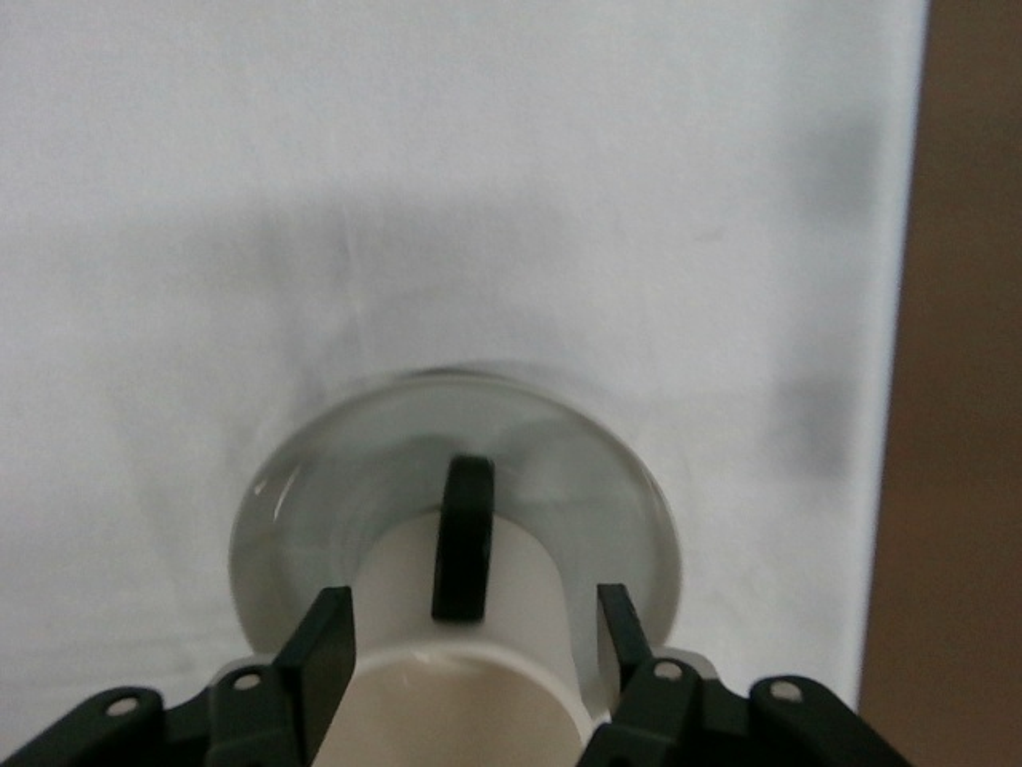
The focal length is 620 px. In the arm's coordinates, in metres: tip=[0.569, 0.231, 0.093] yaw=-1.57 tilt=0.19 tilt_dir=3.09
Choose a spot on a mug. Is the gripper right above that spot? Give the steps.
Mug: pixel (511, 638)
Going straight down, the gripper lands at: (477, 572)
Gap right in the image ≈ 0.010 m
Gap up in the image ≈ -0.026 m
Image right, in the arm's axes = (cos(yaw), sin(yaw)) = (cos(-1.57), sin(-1.57)) = (0.001, -1.000)
Image up, in the arm's axes = (-sin(yaw), cos(yaw)) = (1.000, 0.001)
Move = gap right * image right + gap up * image up = 0.010 * (0.001, -1.000) + (-0.026) * (1.000, 0.001) = (-0.026, -0.010) m
Goal = tip + move = (0.569, 0.231) + (-0.026, -0.010) = (0.543, 0.221) m
Distance to move = sqrt((-0.026)^2 + (-0.010)^2) = 0.028 m
Lined up (within 0.02 m)? 0.028 >= 0.02, so no
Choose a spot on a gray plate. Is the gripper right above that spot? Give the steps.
Gray plate: pixel (320, 496)
Going straight down, the gripper lands at: (477, 572)
Gap right in the image ≈ -0.067 m
Gap up in the image ≈ -0.009 m (as if seen from straight overhead; perspective puts the point's pixel above the landing spot)
Image right, in the arm's axes = (cos(yaw), sin(yaw)) = (cos(-1.57), sin(-1.57)) = (0.001, -1.000)
Image up, in the arm's axes = (-sin(yaw), cos(yaw)) = (1.000, 0.001)
Move = gap right * image right + gap up * image up = -0.067 * (0.001, -1.000) + (-0.009) * (1.000, 0.001) = (-0.009, 0.067) m
Goal = tip + move = (0.569, 0.231) + (-0.009, 0.067) = (0.560, 0.298) m
Distance to move = sqrt((-0.009)^2 + 0.067^2) = 0.068 m
Lined up (within 0.02 m)? 0.068 >= 0.02, so no
